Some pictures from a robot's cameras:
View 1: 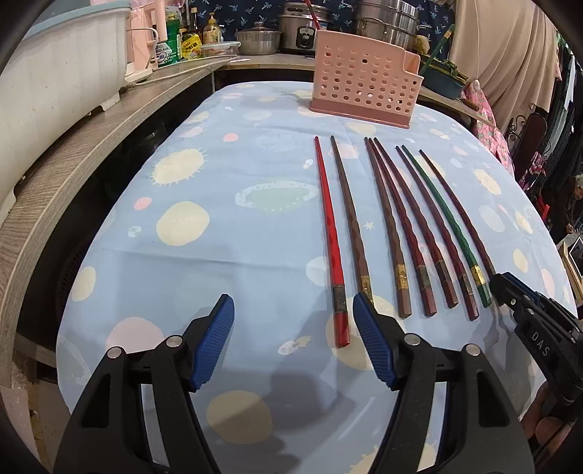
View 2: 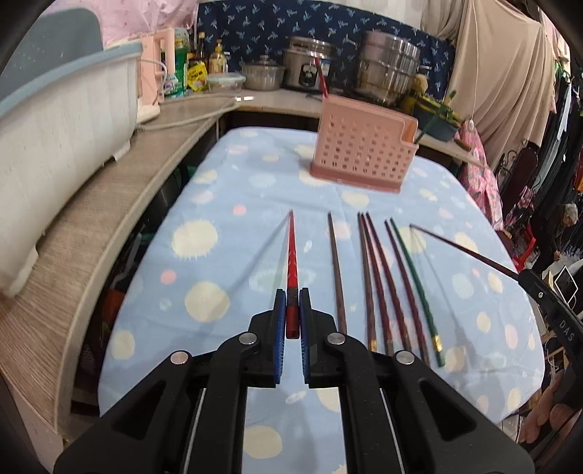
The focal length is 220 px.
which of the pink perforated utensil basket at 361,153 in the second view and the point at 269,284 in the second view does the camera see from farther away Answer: pink perforated utensil basket at 361,153 in the second view
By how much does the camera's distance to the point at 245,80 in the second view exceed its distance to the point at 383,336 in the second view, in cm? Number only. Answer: 52.6
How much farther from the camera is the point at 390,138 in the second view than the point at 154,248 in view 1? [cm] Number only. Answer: 17.5
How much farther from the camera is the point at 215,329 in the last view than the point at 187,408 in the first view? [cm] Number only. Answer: 15.3
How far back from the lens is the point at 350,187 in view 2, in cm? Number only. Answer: 39.1
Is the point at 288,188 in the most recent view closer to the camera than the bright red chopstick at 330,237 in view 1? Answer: no
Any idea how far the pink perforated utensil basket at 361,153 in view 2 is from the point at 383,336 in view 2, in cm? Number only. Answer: 29.2
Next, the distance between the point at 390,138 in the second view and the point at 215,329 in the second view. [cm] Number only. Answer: 37.6
